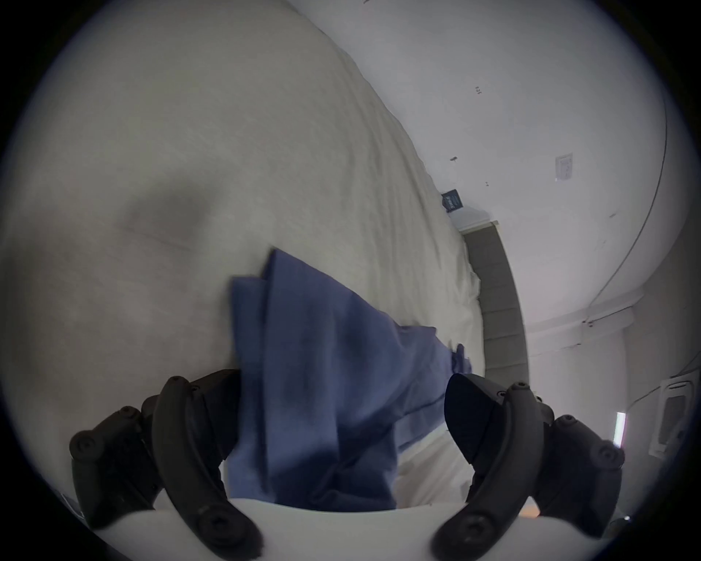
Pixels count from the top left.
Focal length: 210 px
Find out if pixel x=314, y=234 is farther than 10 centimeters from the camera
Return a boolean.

true

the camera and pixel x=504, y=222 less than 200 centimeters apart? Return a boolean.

true

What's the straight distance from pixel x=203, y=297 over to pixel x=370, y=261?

16.4 centimeters

